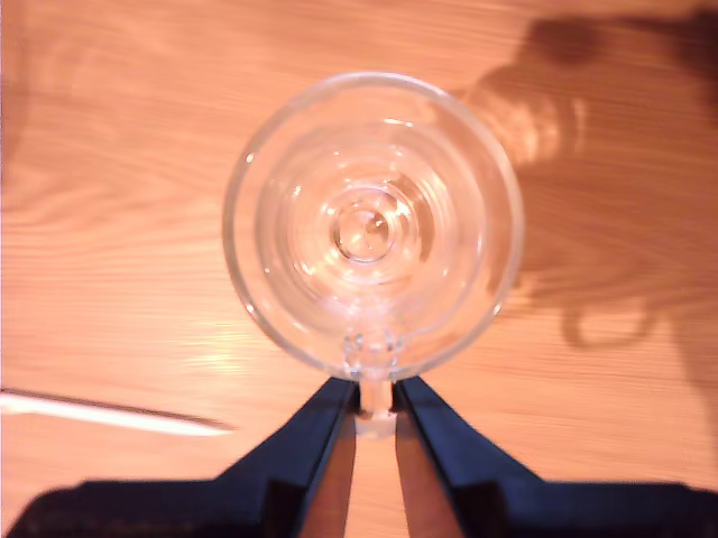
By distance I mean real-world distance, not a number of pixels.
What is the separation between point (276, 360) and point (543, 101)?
0.210m

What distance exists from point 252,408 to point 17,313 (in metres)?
0.148

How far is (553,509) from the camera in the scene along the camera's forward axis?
2.11 inches

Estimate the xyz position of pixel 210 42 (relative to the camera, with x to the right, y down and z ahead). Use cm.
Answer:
(-8.7, -12.7, 28.7)

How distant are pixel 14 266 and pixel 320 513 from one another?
0.291 m

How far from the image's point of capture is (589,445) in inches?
11.53

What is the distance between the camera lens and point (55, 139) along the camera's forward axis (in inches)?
11.49

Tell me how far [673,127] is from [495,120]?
3.85 inches

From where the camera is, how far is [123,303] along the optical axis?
296 mm

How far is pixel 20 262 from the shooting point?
296 millimetres

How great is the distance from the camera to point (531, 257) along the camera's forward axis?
289 mm

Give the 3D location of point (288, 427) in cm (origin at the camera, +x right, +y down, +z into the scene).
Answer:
(-1.4, 3.0, 9.5)

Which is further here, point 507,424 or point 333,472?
point 507,424

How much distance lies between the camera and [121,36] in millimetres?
288

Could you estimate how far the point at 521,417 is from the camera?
293mm

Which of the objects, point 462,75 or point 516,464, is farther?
point 462,75

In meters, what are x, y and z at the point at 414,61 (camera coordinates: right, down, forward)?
(0.027, -0.116, 0.285)

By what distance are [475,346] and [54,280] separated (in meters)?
0.245

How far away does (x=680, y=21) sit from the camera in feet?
0.922

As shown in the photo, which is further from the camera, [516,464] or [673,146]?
[673,146]

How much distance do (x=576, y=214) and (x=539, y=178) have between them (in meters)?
0.029
